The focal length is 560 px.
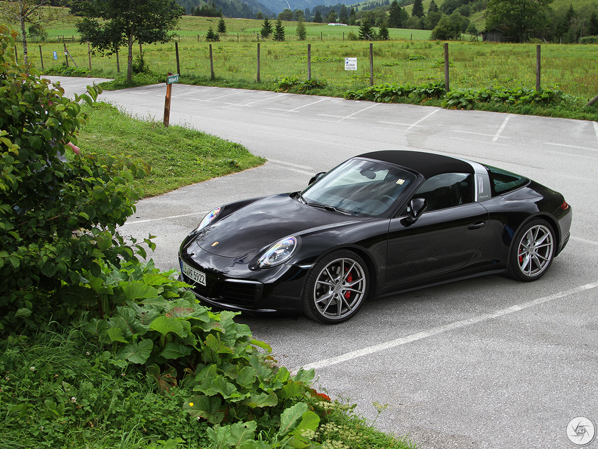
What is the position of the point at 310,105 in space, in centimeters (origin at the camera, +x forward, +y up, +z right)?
(2045, 435, 41)

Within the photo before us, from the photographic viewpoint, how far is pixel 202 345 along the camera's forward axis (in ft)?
11.1

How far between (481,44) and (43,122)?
195ft

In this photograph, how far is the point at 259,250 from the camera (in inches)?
192

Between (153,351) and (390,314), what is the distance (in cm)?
249

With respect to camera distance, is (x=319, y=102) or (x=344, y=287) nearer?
(x=344, y=287)

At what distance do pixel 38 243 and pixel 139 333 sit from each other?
2.56 feet

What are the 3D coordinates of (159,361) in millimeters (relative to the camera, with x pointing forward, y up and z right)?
(3335, -814, -829)

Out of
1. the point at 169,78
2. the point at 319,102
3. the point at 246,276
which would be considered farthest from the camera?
the point at 319,102

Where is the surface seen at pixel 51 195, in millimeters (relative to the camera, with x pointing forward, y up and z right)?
(3347, 170, -1470)

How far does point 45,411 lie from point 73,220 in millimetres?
1019

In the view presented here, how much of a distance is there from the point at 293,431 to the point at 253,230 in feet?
8.39

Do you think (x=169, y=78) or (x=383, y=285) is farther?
(x=169, y=78)

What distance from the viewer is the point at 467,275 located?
18.5 ft

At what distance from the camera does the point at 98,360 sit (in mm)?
3174

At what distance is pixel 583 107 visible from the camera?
16958mm

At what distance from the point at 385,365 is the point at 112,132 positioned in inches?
388

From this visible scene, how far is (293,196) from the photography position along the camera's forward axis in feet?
20.2

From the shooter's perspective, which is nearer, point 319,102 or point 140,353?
point 140,353

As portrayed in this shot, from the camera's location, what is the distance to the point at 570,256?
22.0 ft

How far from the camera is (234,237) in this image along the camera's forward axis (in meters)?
5.16

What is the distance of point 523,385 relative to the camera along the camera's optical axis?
13.2ft

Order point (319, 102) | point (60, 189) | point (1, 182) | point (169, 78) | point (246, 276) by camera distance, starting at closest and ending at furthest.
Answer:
point (1, 182) → point (60, 189) → point (246, 276) → point (169, 78) → point (319, 102)
